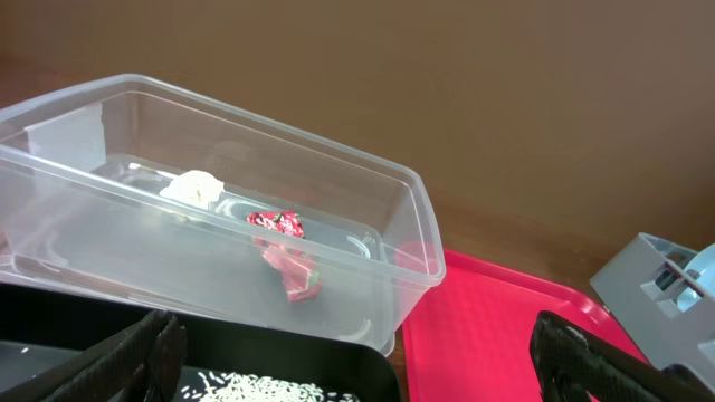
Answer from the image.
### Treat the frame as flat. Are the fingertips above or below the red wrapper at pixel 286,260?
Below

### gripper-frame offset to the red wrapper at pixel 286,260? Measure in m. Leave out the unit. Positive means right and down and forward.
-0.047, 0.067, 0.126

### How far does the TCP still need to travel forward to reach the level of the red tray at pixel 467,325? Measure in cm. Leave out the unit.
20.8

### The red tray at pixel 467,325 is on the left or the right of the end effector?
right

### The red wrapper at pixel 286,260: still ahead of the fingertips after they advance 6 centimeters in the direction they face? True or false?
True

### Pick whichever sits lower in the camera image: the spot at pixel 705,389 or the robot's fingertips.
The spot at pixel 705,389

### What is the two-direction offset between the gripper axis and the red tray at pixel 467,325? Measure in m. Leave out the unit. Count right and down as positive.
0.113, 0.206

